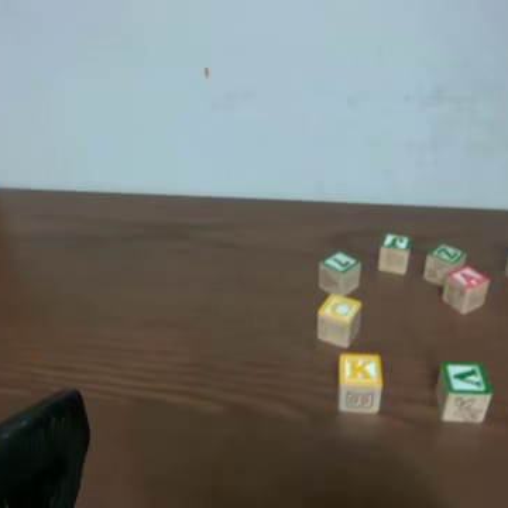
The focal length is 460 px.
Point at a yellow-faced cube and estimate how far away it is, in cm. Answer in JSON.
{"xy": [360, 366], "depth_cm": 33.8}
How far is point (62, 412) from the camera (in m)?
0.089
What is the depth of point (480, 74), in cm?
53.0
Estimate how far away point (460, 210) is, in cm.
60.7
